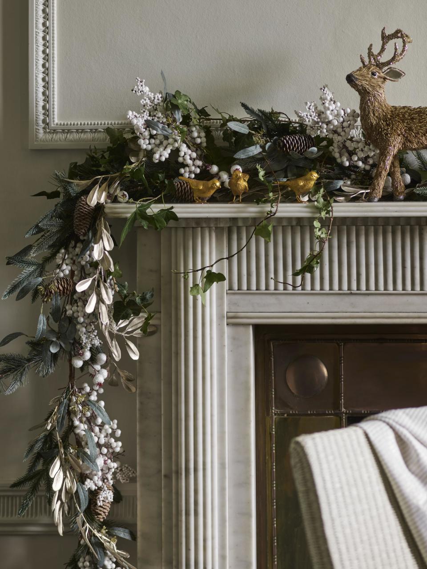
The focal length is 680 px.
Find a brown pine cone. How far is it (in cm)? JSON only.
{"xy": [294, 142], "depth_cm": 125.5}
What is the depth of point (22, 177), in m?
1.42
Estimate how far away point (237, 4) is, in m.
1.40
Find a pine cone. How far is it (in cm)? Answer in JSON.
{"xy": [82, 216], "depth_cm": 126.7}
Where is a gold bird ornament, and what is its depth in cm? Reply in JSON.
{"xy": [195, 189], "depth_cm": 123.4}
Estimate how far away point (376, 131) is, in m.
1.24
